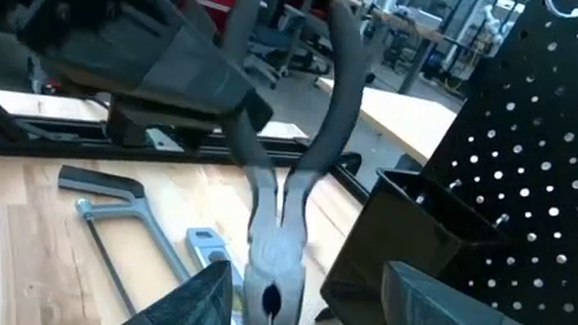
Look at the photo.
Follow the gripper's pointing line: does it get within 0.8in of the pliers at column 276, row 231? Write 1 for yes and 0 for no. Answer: 1
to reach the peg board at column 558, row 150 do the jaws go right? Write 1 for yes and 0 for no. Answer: 1
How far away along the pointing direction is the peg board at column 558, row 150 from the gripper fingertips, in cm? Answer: The peg board at column 558, row 150: 21.1cm.
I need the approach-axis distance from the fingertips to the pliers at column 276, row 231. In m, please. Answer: Looks like 0.020m.
